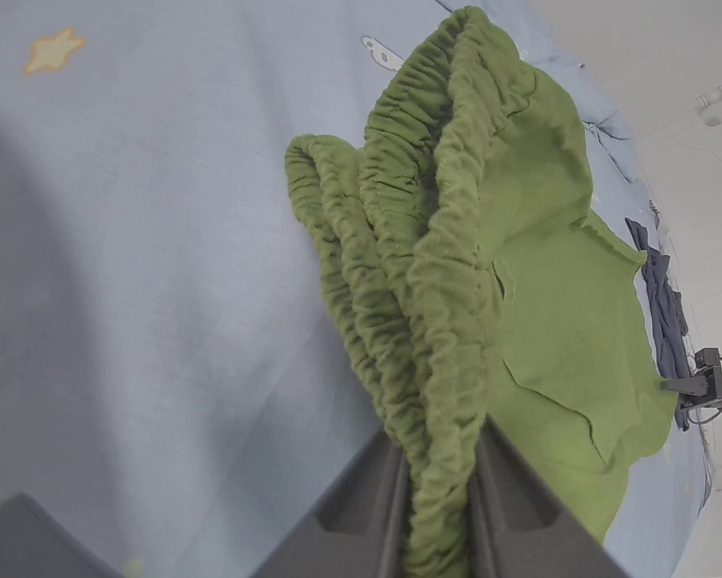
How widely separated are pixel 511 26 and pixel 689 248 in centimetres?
95.1

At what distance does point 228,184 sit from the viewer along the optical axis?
0.402ft

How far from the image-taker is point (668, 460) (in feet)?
0.936

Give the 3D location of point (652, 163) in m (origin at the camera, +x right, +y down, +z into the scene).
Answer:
(1.146, -0.502, 0.764)

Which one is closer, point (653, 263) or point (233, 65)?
point (233, 65)

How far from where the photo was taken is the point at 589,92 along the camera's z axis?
471mm

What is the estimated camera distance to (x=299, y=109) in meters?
0.150

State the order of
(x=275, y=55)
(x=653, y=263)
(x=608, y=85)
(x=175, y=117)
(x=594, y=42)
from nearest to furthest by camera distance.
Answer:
(x=175, y=117), (x=275, y=55), (x=653, y=263), (x=594, y=42), (x=608, y=85)

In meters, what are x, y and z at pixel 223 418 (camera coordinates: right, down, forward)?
(-0.049, 0.045, 0.100)

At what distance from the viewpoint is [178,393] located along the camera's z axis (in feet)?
0.314

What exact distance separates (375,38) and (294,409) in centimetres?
27.4

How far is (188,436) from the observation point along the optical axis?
93 millimetres

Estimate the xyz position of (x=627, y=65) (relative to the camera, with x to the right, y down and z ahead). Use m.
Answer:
(1.303, -1.161, 0.872)

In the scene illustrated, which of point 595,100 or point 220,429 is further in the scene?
point 595,100

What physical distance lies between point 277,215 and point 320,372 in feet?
0.223

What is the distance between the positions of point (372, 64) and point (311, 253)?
0.168 meters

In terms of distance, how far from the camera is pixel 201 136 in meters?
0.121

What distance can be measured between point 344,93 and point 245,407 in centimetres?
17.9

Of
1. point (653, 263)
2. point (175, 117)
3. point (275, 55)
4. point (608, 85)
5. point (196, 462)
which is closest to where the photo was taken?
point (196, 462)

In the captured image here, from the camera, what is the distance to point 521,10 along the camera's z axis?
0.412m

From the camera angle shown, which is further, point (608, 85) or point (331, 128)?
point (608, 85)

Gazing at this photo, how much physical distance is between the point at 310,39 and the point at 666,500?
722 mm

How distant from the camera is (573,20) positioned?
0.823m
